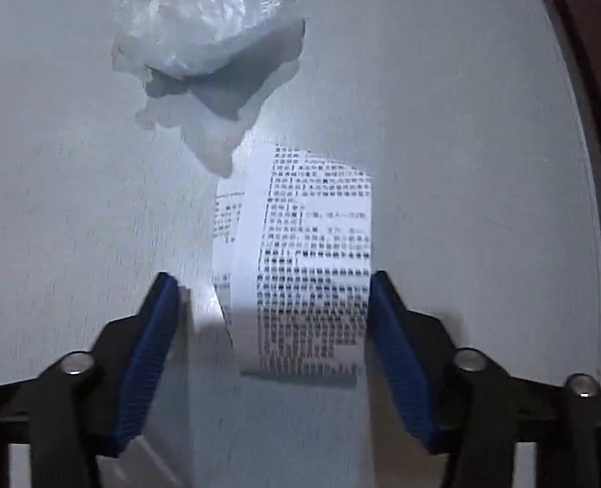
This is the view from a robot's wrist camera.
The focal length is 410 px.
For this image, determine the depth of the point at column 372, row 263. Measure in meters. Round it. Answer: 0.14 meters
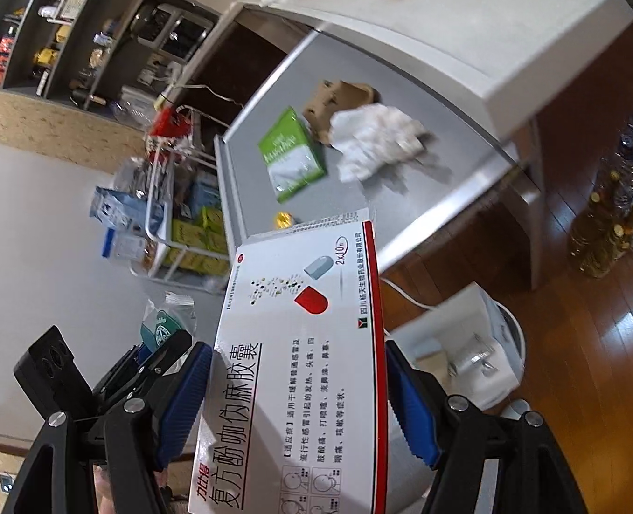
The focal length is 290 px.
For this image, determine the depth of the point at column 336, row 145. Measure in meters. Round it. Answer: 0.31 meters
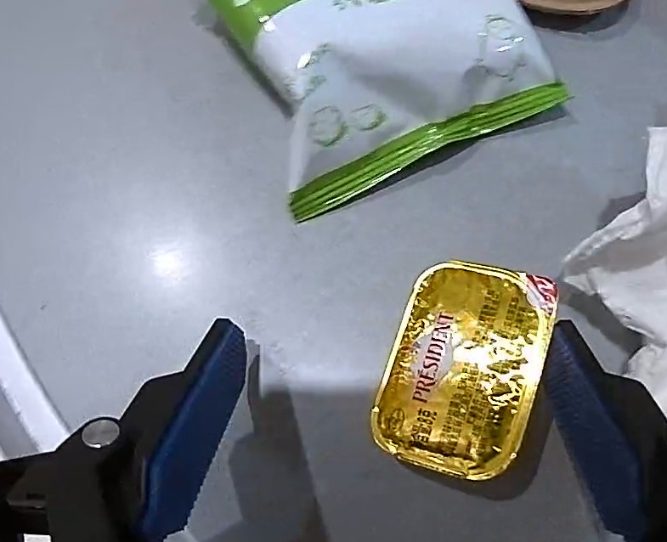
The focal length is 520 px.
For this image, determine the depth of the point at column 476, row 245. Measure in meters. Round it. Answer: 0.14 meters
